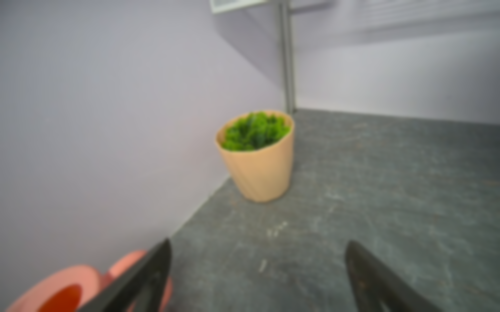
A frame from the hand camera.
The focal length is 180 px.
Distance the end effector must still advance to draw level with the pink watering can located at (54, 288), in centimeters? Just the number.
3.0

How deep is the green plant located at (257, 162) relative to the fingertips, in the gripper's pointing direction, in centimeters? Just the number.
16.6

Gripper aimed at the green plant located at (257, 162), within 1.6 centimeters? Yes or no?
no

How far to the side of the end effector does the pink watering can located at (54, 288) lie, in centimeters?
17.6 left

